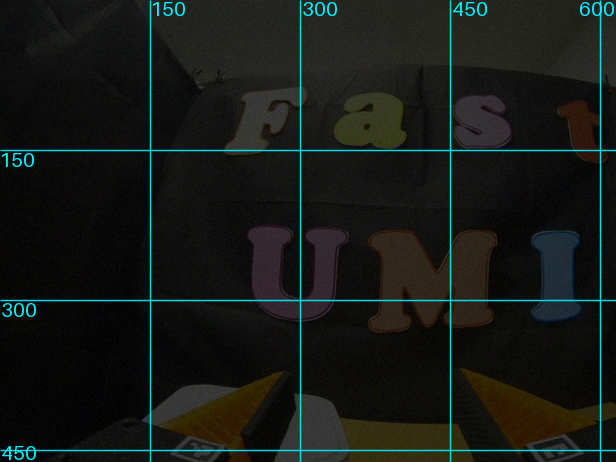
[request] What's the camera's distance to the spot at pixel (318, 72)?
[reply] 42.7 in
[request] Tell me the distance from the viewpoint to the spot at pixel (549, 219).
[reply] 26.0 in
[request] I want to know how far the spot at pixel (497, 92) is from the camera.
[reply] 32.1 in
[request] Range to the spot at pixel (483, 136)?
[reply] 30.5 in
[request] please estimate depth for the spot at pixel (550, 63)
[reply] 67.0 in
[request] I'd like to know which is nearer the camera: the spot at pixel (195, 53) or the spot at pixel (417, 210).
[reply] the spot at pixel (417, 210)
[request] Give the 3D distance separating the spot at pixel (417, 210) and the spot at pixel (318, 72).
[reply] 29.5 in
